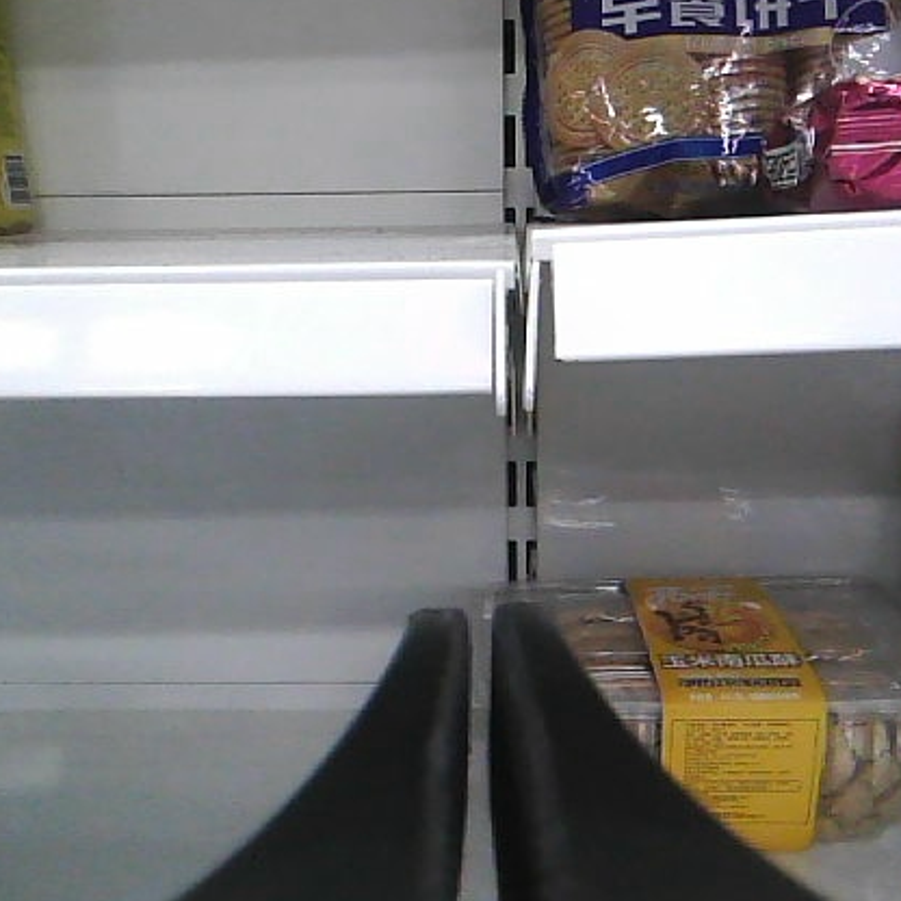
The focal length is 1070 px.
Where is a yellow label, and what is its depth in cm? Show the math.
Position in the image: (737, 681)
Edges: (664, 725), (823, 693)
Apparent size = sqrt((823 - 664)^2 + (725 - 693)^2) = 162 px
Actual size: about 7.0 cm
Depth = focal length * actual size / apparent size = 1070 * 7.0 / 162 = 46.2 cm
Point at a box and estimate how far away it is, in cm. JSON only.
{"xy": [891, 670], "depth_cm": 49.8}
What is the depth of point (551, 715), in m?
0.09
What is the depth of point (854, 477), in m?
0.61
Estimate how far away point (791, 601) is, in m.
0.58
